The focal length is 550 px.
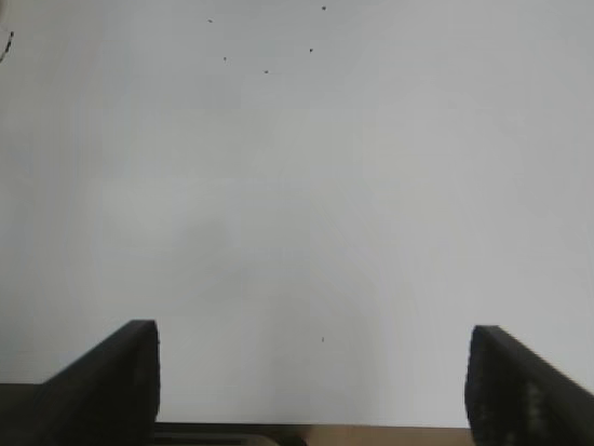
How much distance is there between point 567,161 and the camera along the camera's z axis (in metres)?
0.400

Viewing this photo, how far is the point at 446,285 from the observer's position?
1.273 feet

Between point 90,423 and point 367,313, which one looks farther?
point 367,313

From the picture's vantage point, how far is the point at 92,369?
0.095 metres

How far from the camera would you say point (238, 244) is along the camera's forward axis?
1.316 feet

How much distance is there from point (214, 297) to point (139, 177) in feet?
0.348

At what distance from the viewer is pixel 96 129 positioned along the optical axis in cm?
42.4

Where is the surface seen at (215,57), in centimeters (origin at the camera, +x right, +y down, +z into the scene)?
(-6.3, -12.7, 42.9)

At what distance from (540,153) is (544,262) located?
3.16 inches

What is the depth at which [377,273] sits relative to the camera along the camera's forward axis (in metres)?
0.392

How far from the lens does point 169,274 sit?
1.310 ft

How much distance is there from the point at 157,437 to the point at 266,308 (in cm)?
11.0

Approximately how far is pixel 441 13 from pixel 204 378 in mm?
323

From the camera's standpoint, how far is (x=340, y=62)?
0.423 m

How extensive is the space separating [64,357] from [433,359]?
25.4 centimetres

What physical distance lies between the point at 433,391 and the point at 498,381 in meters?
0.288

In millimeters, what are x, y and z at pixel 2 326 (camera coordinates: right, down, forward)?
(-205, 72, 397)

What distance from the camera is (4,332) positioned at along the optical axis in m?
0.397

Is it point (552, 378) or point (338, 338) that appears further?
point (338, 338)

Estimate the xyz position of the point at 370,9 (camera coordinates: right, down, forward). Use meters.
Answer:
(0.057, -0.166, 0.429)
